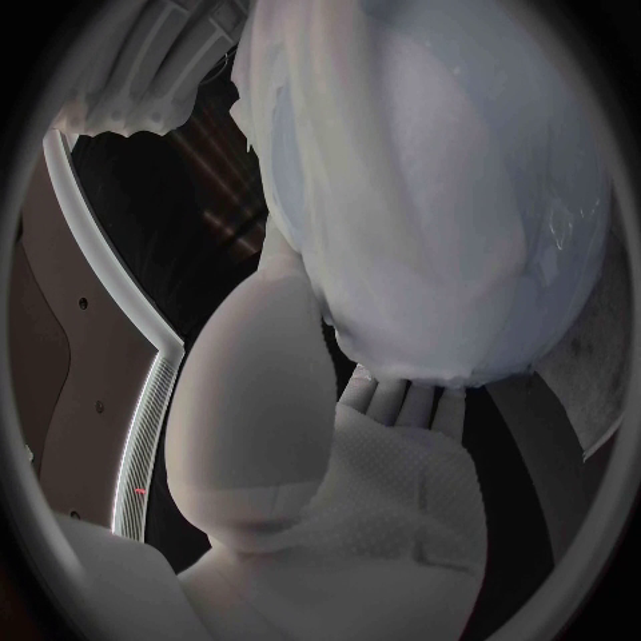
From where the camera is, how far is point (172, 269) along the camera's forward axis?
1.05 meters

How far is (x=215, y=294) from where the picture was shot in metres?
1.21

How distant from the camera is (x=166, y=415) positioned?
0.95 metres

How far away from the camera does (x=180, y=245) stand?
3.213 ft

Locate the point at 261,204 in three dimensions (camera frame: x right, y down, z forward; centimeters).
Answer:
(-36.6, -56.1, 96.8)

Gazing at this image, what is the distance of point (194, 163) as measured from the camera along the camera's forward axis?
2.488 ft

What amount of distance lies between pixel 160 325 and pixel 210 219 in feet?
2.80

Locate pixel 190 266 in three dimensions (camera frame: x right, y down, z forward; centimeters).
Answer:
(-93.9, -31.5, 106.8)

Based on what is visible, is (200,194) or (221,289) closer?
(200,194)

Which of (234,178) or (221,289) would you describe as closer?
(234,178)

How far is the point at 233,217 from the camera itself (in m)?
0.97

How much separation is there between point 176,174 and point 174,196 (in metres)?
0.12

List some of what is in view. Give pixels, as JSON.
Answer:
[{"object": "draped white sheet mask", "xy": [387, 241]}]

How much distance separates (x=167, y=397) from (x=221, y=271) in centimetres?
89.8

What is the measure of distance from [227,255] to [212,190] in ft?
1.18

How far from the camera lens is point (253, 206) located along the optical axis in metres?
0.97

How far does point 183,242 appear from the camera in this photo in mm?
976

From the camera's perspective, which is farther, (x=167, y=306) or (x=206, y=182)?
(x=167, y=306)
